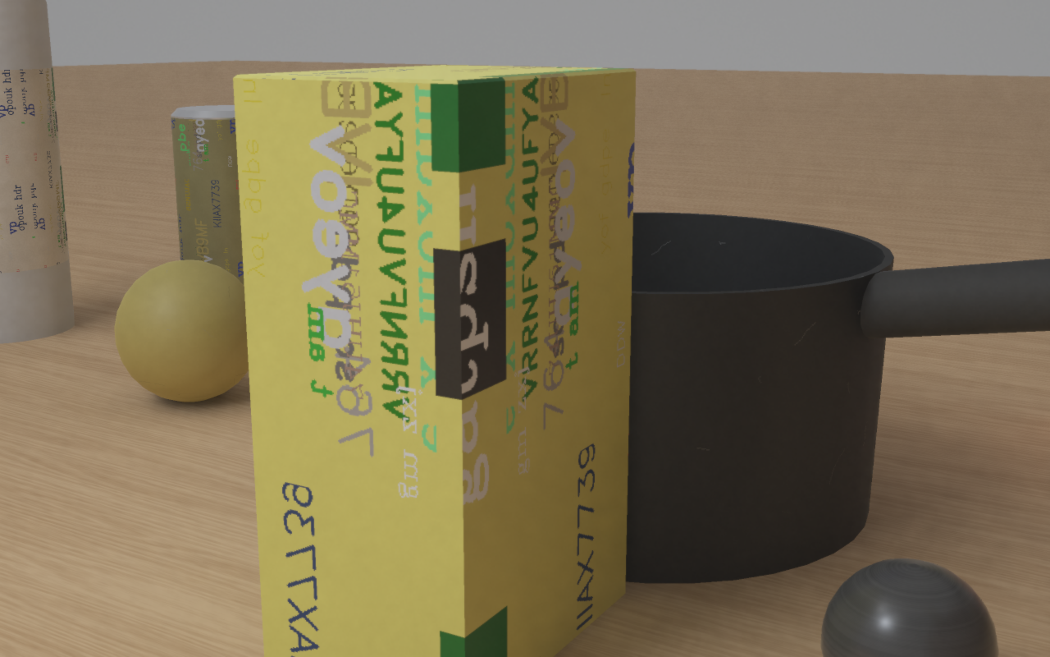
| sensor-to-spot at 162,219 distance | 1.148 meters |
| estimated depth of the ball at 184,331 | 0.556 meters |
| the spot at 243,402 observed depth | 0.591 meters |
